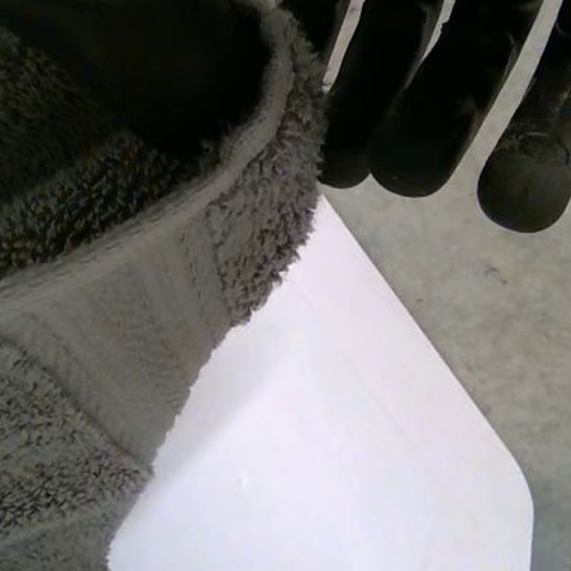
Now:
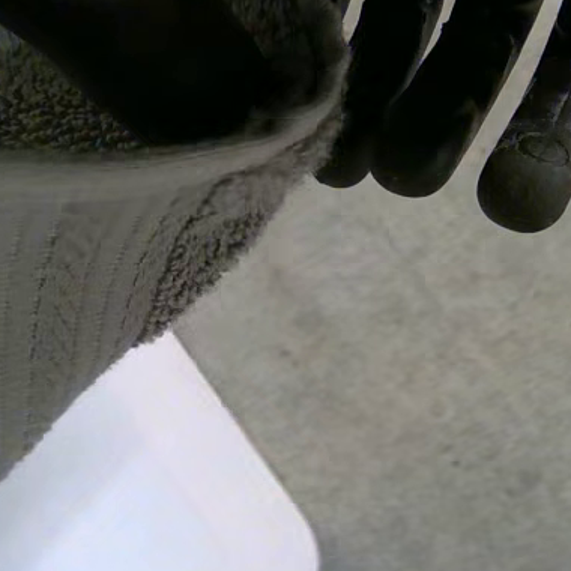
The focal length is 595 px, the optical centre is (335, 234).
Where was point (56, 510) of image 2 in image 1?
[278, 429]
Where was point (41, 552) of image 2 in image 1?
[270, 475]
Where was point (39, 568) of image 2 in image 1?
[271, 493]
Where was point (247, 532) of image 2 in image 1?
[461, 467]
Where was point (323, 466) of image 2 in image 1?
[536, 399]
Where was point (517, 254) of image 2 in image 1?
out of view
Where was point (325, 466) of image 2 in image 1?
[538, 399]
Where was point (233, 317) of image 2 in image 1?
[430, 229]
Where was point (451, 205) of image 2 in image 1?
out of view
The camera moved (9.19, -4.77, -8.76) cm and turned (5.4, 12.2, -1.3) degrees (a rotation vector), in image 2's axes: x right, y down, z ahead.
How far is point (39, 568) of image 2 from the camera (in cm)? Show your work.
In image 1: (271, 493)
Lens distortion: too large to triangulate
Depth by eye ≈ 41.2 cm
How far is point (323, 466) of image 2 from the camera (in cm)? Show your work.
In image 1: (536, 399)
Lens distortion: small
Without the rotation = (536, 399) rotated by (-5.4, -12.2, 1.3) degrees = (402, 455)
Disparity in x = 402 - 323 = 79 px
Pixels from centre = 402 - 335 = 67 px
Depth = (focal length * move right - pixels from centre * move ahead) / disparity = (595 * 9.19 - 67 * (-8.76)) / 79 = (5468.05 - (-586.92)) / 79 = 6054.97 / 79 = 76.6 cm
